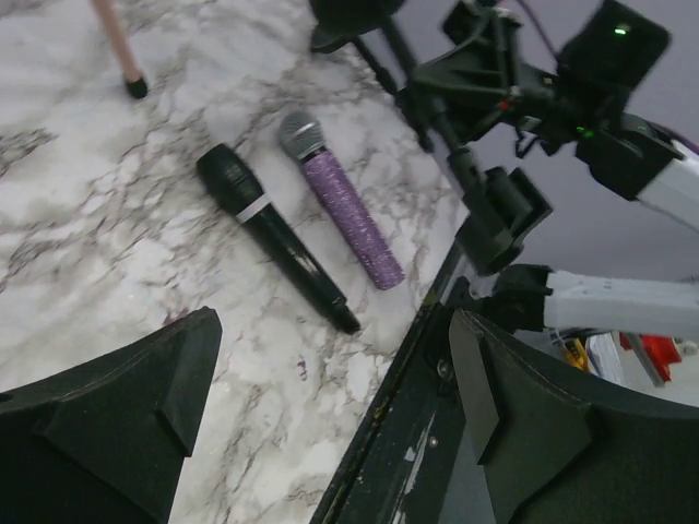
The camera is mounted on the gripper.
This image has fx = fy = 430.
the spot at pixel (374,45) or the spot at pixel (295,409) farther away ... spot at pixel (374,45)
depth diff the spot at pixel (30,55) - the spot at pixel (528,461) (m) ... 0.255
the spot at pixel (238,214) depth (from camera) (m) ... 0.406
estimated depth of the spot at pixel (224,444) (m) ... 0.341
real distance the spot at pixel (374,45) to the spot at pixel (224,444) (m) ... 0.691
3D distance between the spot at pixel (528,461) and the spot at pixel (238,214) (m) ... 0.363
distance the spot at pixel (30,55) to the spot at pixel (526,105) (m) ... 0.423
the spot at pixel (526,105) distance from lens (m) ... 0.390
